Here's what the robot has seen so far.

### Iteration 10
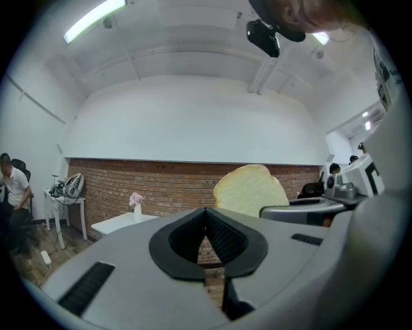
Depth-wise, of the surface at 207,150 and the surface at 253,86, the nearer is the surface at 207,150.
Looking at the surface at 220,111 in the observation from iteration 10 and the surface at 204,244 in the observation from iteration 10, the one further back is the surface at 220,111 in the observation from iteration 10.
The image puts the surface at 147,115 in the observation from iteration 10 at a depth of 1.156 m.

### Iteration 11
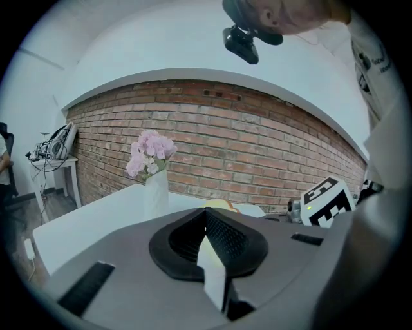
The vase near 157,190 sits 0.237 m from the camera.
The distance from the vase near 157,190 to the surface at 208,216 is 0.194 m.
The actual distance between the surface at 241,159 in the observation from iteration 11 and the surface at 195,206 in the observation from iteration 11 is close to 0.352 m.
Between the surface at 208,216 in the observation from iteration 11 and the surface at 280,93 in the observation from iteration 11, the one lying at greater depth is the surface at 280,93 in the observation from iteration 11.
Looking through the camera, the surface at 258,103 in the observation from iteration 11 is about 0.492 m away.
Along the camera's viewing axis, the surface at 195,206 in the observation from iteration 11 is 0.466 m out.
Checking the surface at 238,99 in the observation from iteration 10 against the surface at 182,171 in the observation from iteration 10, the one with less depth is the surface at 182,171 in the observation from iteration 10.
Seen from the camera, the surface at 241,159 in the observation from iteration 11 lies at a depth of 0.529 m.
